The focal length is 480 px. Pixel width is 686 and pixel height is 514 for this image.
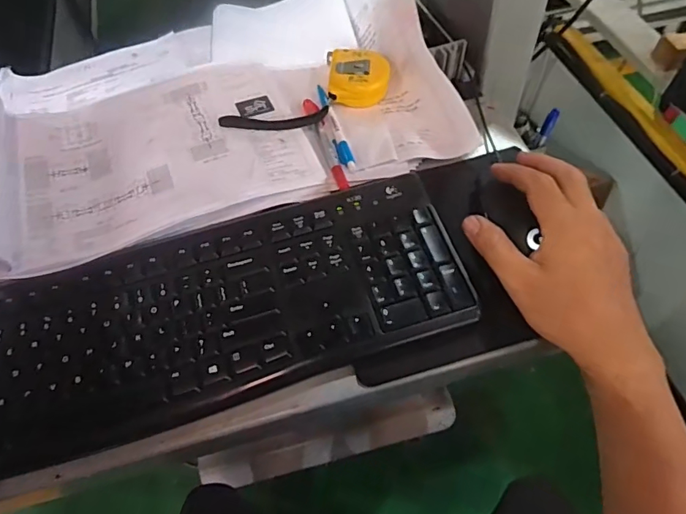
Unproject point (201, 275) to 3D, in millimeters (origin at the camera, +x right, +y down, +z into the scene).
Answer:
(-118, 15, 393)

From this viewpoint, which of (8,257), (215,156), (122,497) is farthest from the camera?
(122,497)

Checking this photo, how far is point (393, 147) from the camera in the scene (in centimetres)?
46.2

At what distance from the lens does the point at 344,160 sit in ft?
1.479

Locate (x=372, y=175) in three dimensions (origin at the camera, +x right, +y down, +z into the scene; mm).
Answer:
(26, -76, 444)

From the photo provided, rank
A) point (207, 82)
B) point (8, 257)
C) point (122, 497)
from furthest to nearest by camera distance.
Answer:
point (122, 497), point (207, 82), point (8, 257)

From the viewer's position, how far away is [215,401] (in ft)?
1.164

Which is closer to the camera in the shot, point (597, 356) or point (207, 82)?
point (597, 356)

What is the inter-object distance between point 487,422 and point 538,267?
111.8cm

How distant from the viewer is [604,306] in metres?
0.339

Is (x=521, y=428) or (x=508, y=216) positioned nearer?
(x=508, y=216)

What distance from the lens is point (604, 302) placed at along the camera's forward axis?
339mm

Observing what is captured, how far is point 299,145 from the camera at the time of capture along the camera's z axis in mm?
458

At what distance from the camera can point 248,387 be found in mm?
359

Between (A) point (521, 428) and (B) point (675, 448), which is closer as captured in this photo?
(B) point (675, 448)

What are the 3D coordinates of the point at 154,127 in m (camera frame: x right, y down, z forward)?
(-0.192, -0.132, 0.466)

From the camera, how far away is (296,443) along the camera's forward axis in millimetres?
1238

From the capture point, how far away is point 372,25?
551 millimetres

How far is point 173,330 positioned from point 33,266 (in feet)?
0.431

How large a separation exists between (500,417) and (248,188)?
3.824 feet

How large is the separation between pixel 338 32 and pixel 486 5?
0.171 m

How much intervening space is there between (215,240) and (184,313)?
0.224 feet

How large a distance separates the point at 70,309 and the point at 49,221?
86 millimetres
